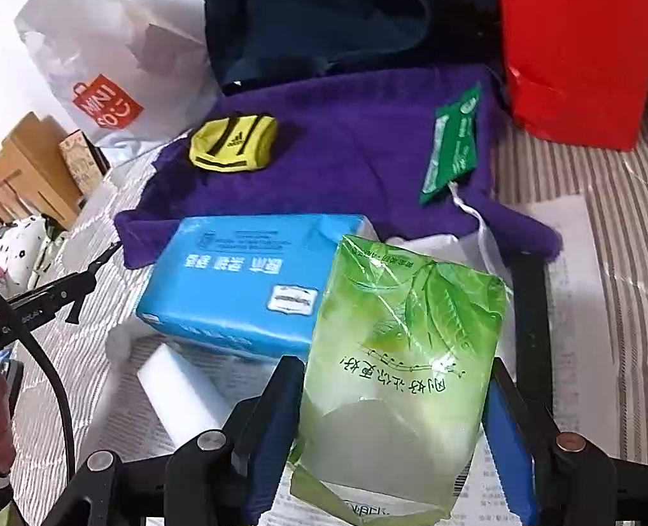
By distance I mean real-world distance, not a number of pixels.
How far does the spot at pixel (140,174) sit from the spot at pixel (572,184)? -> 533 millimetres.
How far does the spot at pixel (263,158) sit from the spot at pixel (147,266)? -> 162 millimetres.
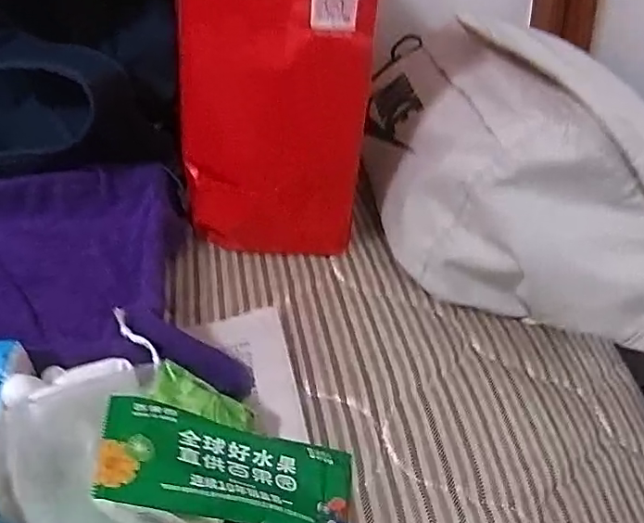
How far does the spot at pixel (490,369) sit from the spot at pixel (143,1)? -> 401 millimetres.
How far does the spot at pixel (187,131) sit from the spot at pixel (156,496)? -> 243 millimetres.
